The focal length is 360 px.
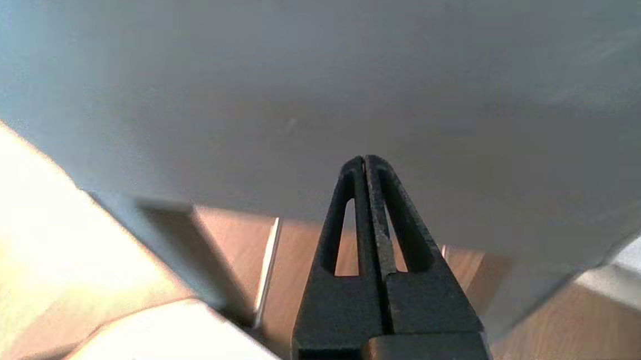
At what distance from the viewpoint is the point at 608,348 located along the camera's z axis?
633 mm

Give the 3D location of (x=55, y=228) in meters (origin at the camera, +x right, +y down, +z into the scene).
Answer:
(-0.681, 0.125, 0.948)

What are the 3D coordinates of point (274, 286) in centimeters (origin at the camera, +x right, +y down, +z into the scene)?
(-9.8, 23.0, 78.4)

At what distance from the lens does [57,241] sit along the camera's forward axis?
36.50 inches

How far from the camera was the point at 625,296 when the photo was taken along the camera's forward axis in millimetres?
678

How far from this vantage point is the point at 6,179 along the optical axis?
3.472ft

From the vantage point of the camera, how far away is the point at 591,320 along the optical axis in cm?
66.2

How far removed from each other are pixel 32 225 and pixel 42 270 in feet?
0.475

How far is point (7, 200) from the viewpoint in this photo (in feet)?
3.358

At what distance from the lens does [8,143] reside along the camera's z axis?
112.9cm

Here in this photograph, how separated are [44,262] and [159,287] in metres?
0.337

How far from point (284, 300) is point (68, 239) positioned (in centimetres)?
59.1

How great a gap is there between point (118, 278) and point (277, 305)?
15.29 inches

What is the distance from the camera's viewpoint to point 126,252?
87.4 cm

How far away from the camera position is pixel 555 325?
0.664m

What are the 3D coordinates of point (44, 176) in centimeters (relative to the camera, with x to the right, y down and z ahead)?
(-77.7, -1.1, 104.0)
